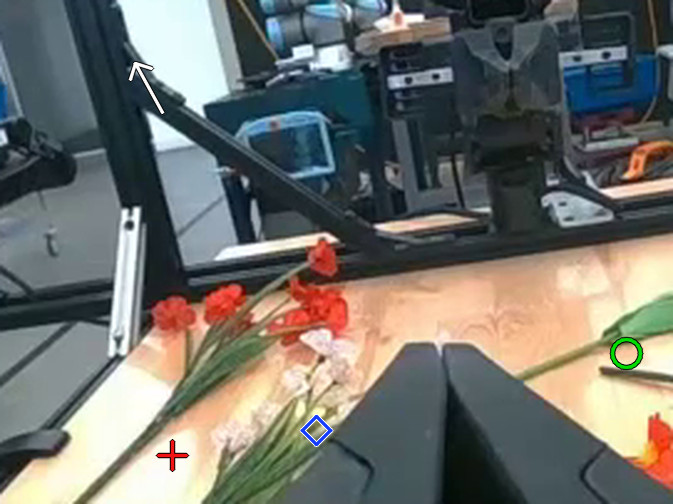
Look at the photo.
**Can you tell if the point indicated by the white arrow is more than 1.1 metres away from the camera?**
no

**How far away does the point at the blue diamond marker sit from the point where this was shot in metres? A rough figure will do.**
0.46 metres

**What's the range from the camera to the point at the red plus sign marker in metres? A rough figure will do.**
0.53 metres

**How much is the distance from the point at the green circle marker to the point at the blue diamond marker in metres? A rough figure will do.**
0.22 metres

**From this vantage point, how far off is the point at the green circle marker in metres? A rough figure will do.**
0.53 metres

